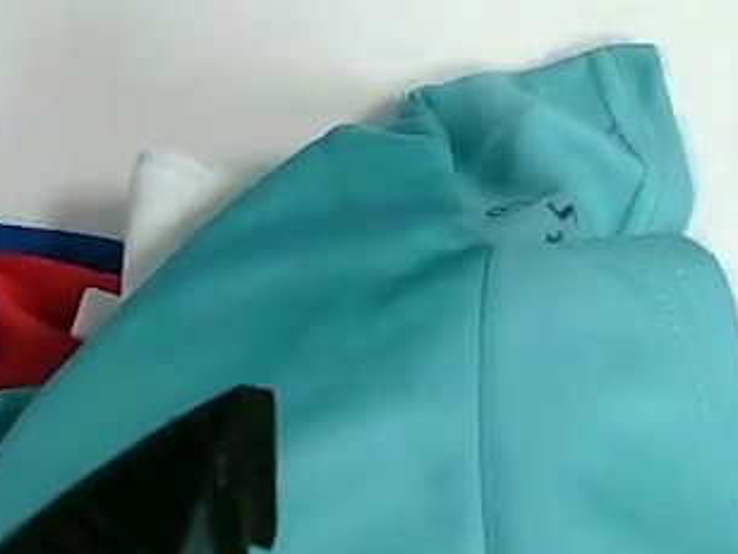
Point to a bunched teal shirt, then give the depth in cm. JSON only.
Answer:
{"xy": [523, 389], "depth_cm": 21.0}

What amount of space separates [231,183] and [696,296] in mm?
122

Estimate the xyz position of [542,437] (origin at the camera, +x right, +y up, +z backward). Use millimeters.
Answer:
(33, -31, -209)

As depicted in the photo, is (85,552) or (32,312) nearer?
(85,552)

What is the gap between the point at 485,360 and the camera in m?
0.210

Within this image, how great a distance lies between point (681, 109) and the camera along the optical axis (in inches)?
12.79

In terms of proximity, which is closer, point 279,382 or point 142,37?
point 279,382

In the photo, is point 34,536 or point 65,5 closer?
point 34,536

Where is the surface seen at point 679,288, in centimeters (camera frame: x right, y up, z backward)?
(6.2, -0.2, -22.0)

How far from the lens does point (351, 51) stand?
338mm

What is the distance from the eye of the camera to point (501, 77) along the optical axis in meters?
0.313

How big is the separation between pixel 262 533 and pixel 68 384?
0.107m

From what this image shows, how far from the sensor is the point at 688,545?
21.4 centimetres

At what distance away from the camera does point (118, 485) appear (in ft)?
0.368

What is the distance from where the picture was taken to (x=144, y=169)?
0.910ft

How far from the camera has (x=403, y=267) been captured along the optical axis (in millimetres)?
224

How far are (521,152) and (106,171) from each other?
0.425 ft

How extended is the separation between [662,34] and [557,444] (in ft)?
0.563
